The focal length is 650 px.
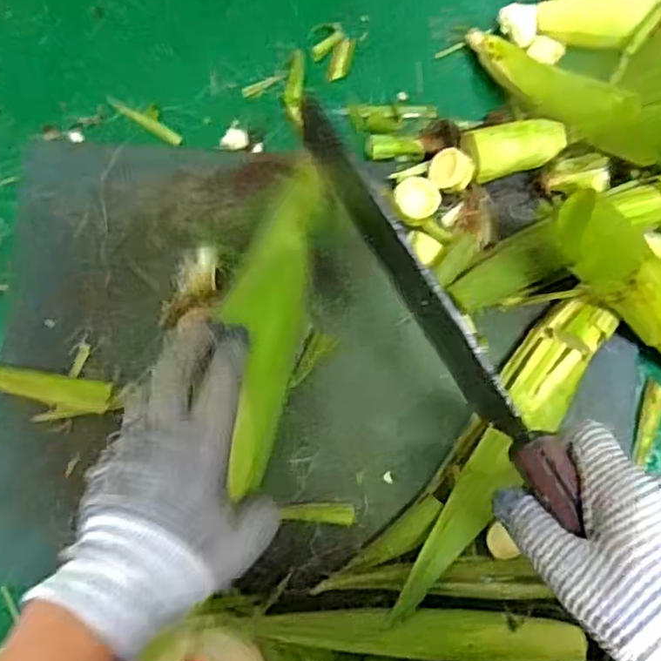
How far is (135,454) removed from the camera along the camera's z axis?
0.323 m

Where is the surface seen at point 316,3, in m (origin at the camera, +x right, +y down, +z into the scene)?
(-0.010, -0.240, 0.486)

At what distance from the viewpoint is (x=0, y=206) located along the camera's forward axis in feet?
1.575

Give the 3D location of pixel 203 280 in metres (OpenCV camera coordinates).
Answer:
(-0.086, -0.034, 0.444)

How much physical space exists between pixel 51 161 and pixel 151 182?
0.268ft

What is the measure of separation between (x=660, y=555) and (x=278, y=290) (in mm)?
236

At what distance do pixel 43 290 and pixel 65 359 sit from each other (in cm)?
5.3

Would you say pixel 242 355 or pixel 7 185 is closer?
pixel 242 355

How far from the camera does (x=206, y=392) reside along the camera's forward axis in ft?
1.115

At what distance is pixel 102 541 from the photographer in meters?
0.304

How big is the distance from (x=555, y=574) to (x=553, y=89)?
301 millimetres

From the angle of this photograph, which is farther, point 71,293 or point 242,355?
point 71,293

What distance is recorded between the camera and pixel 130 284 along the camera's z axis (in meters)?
0.452

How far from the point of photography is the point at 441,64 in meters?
0.475

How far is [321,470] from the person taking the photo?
440 mm

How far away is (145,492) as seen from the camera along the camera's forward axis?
310 millimetres

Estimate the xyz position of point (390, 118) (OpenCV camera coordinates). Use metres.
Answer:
(0.043, -0.151, 0.467)

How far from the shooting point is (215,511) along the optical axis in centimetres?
31.9

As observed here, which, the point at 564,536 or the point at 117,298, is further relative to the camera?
the point at 117,298

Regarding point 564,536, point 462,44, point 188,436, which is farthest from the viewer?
point 462,44

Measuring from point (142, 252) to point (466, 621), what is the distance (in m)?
0.322

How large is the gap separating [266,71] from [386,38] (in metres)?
0.091

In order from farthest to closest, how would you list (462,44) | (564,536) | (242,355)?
1. (462,44)
2. (242,355)
3. (564,536)
